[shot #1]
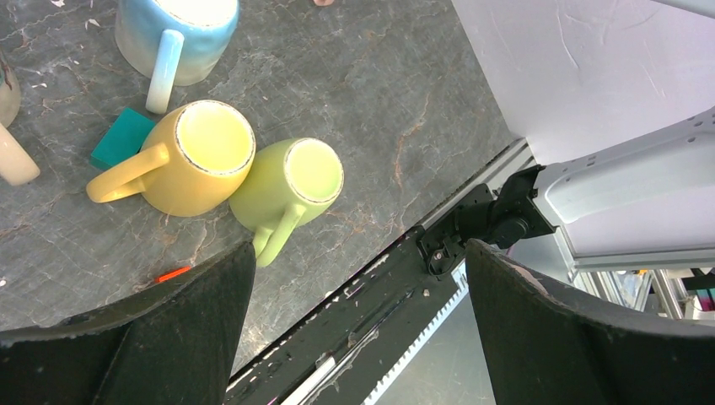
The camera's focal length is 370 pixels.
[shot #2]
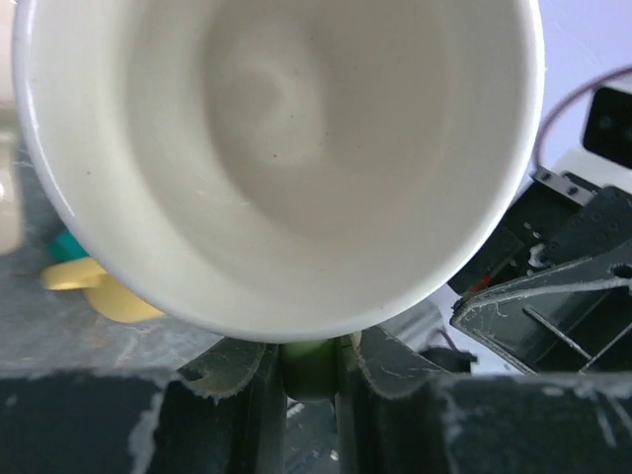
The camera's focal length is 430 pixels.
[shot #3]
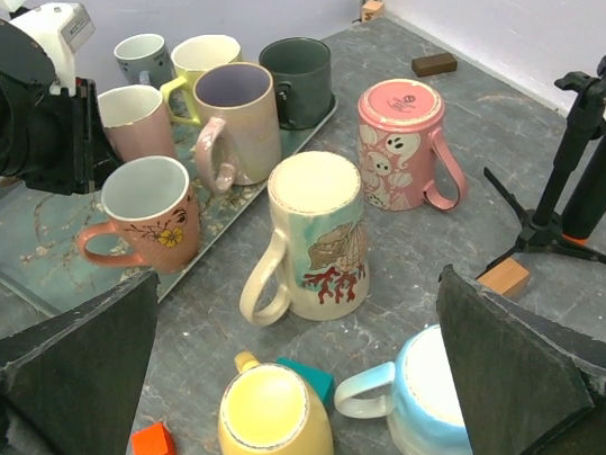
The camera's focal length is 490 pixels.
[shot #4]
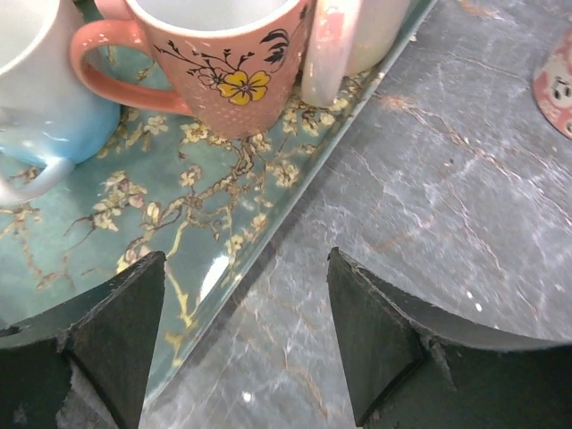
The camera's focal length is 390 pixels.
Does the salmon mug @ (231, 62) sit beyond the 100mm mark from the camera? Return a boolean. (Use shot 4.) True
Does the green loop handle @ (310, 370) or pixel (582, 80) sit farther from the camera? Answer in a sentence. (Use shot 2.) Given the green loop handle @ (310, 370) and pixel (582, 80), the farther one from the lens is pixel (582, 80).
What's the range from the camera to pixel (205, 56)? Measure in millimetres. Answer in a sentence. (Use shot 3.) The depth of pixel (205, 56) is 574mm.
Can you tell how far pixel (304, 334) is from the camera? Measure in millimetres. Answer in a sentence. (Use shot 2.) From the look of it, pixel (304, 334) is 88mm from the camera.
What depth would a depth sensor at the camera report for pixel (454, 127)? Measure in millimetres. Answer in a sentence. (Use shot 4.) The distance from the camera to pixel (454, 127) comes out to 254mm.
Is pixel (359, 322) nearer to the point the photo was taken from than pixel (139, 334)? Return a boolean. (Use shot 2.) True
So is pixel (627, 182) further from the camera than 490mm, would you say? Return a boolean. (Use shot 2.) False
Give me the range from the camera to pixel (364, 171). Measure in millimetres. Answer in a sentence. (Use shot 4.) Looking through the camera, pixel (364, 171) is about 243mm away.
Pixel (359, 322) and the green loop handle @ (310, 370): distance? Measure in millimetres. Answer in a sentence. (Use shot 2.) The 3D distance between pixel (359, 322) and the green loop handle @ (310, 370) comes to 31mm.
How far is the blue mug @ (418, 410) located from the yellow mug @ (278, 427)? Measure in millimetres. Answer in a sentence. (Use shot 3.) A string stretched from the blue mug @ (418, 410) to the yellow mug @ (278, 427) would measure 92mm.
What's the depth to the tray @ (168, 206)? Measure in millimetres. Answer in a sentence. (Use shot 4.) The tray @ (168, 206) has a depth from the camera of 228mm.
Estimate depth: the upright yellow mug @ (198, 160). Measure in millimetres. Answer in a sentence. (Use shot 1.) The image puts the upright yellow mug @ (198, 160) at a depth of 245mm.
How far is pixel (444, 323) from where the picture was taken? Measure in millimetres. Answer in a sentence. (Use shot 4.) Along the camera's viewing axis, pixel (444, 323) is 83mm out.
